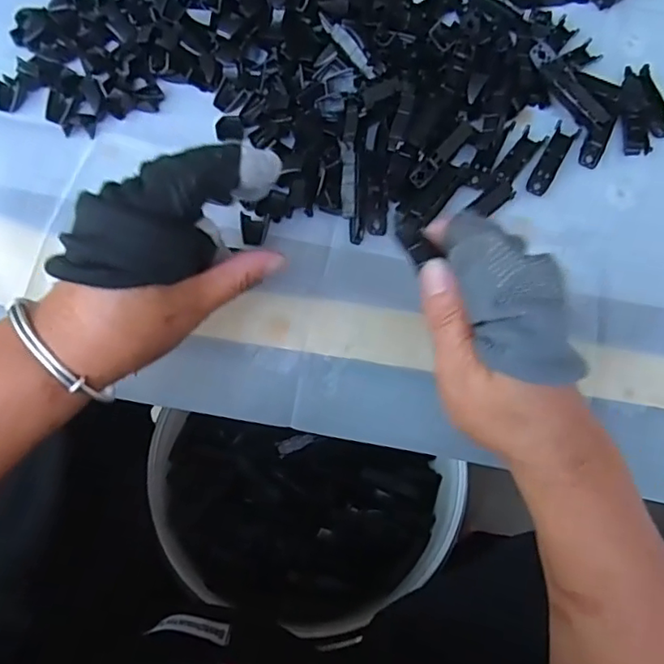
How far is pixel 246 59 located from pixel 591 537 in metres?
0.390

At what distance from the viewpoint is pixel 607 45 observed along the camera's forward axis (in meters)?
0.447

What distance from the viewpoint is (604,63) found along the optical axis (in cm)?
43.7

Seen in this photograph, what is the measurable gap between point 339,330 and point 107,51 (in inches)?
11.17

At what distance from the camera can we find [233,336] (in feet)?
1.166

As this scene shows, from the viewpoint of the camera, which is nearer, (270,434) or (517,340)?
(517,340)

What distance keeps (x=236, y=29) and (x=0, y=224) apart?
0.216 meters

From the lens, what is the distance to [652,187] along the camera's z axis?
40.3 cm

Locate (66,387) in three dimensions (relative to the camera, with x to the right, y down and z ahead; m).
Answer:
(-0.121, 0.025, 0.262)

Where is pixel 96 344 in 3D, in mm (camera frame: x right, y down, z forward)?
(-105, 6, 258)

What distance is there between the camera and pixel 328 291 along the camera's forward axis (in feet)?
1.208

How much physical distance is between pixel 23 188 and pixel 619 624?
1.424 feet

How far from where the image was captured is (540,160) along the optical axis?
1.323ft

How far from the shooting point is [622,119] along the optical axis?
16.39 inches

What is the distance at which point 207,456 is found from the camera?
0.564m

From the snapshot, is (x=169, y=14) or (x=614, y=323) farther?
(x=169, y=14)

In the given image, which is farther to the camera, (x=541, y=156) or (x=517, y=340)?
(x=541, y=156)

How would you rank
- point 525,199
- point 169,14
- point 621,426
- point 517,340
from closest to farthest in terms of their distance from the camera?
point 517,340 → point 621,426 → point 525,199 → point 169,14

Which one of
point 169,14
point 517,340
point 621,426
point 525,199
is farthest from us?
point 169,14

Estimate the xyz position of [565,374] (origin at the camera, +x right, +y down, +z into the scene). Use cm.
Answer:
(11.1, 2.0, 26.7)

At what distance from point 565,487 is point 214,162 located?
220 millimetres

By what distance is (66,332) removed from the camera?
0.258 metres

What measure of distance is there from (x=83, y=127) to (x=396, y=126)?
0.222 meters
